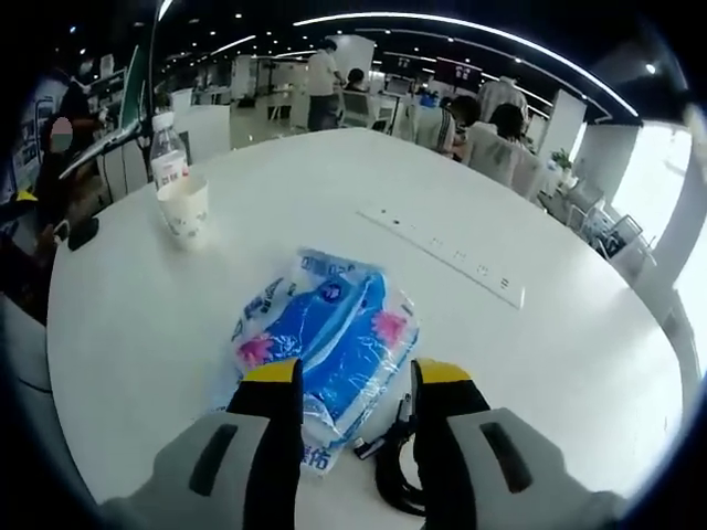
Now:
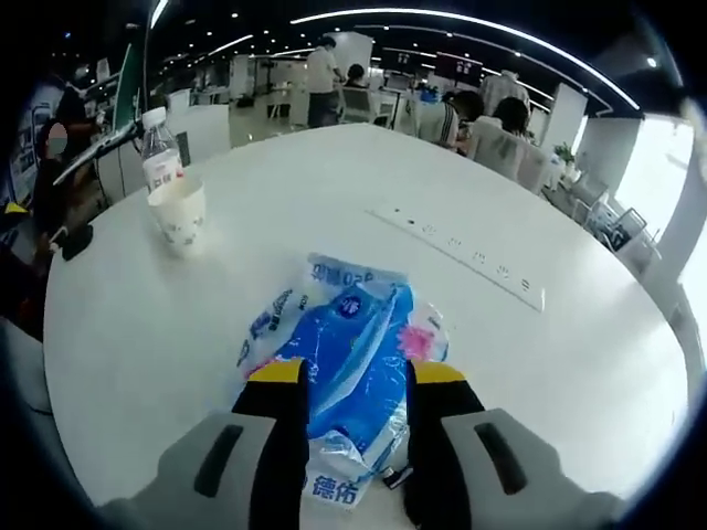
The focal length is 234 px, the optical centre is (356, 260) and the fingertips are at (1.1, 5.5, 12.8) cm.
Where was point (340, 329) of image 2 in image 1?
[322, 311]
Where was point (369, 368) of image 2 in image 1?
[342, 343]
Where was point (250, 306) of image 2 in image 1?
[245, 291]
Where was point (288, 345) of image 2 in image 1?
[276, 323]
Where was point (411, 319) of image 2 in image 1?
[385, 306]
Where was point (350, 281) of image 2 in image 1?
[334, 271]
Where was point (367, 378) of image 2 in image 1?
[341, 352]
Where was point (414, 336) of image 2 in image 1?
[388, 321]
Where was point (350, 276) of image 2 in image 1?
[334, 268]
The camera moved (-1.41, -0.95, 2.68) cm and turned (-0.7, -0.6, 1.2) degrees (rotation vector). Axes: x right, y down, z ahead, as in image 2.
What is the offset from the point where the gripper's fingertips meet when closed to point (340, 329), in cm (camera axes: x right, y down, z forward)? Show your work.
Same point in image 1: (322, 311)
Lens distortion: small
Corrected for the turn = (322, 311) rotated by (0.7, 0.6, -1.2) degrees = (326, 309)
Shift in y = 309 - 329 = -20 px
Pixels from centre = 309 - 260 = 49 px
Depth = (focal length * move down - pixels from centre * move ahead) / shift = (234 * (-0.95) - 49 * 2.68) / (-20) = (-222.3 - 131.32) / (-20) = -353.62 / (-20) = 17.7 cm
Right of the camera ≈ -1.2 cm
Down from the camera ≈ 5.4 cm
From the fingertips = (right, down, depth) - fingertips = (-1.2, 5.4, 17.7) - (1.1, 5.5, 12.8) = (-2.3, -0.1, 4.9) cm
If I closed now, would that point be between the fingertips? no
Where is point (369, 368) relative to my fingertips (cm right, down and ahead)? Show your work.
Same point in image 1: (342, 343)
Lens distortion: too large to triangulate
Estimated depth ≈ 14.2 cm
Right of the camera ≈ 0.8 cm
Down from the camera ≈ 7.1 cm
From the fingertips = (right, down, depth) - fingertips = (0.8, 7.1, 14.2) - (1.1, 5.5, 12.8) = (-0.3, 1.6, 1.4) cm
If I closed now, would that point be between the fingertips? maybe
